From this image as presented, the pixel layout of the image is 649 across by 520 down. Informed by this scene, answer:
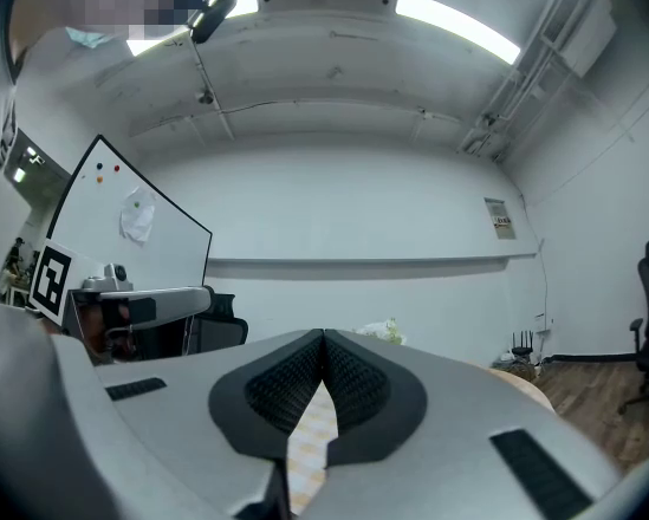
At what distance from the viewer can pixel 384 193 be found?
162.5cm

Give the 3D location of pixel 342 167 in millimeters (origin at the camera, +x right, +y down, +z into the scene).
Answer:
(183, -965, 1705)

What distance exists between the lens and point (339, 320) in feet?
4.819

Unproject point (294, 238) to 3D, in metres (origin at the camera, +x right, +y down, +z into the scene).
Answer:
(-0.254, -0.186, 1.505)

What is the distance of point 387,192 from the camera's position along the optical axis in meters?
1.630

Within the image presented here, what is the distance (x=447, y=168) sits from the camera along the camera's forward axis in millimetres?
1743

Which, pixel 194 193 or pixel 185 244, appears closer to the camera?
pixel 185 244

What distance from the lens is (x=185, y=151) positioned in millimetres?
1827

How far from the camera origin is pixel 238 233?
1517 millimetres

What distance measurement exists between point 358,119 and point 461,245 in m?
1.774

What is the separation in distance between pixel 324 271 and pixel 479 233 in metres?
1.688

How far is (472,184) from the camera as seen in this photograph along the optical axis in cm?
168.9

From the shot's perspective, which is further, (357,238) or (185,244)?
(357,238)

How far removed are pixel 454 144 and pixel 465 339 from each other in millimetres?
2437

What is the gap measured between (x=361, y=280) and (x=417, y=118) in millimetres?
1923

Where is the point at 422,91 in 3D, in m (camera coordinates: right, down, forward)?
(1.124, -1.907, 1.367)

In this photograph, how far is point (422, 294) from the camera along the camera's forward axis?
1512 mm

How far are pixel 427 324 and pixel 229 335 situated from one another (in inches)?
61.58

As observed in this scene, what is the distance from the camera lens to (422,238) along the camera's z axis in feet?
4.938

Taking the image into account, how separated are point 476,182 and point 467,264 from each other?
3.622 feet
